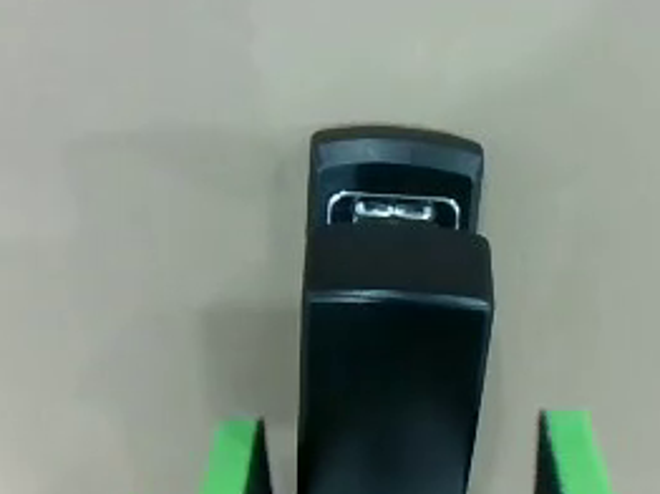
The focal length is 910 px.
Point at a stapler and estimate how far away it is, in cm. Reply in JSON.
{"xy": [391, 467], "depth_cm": 13.7}
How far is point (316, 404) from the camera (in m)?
0.13
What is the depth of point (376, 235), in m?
0.14
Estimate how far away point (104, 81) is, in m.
0.17
